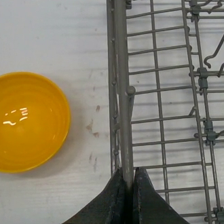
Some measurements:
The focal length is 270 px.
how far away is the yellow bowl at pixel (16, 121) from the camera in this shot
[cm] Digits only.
37.0
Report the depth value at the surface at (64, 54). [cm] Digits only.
40.7
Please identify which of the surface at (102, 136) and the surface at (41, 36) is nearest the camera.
surface at (102, 136)
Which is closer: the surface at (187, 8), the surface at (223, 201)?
surface at (223, 201)
